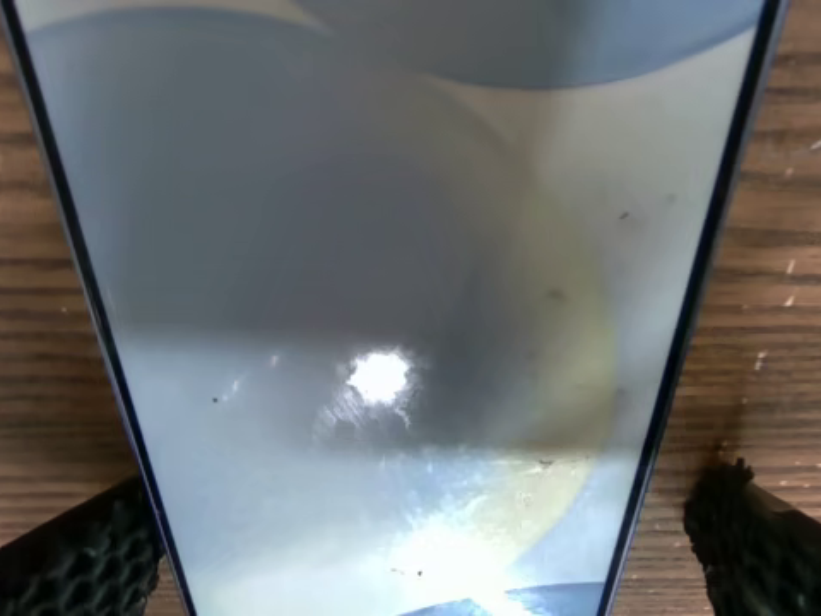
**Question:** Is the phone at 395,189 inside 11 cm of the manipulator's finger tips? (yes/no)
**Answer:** yes

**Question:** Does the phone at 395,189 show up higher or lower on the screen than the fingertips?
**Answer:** higher

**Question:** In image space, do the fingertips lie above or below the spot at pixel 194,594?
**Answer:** above

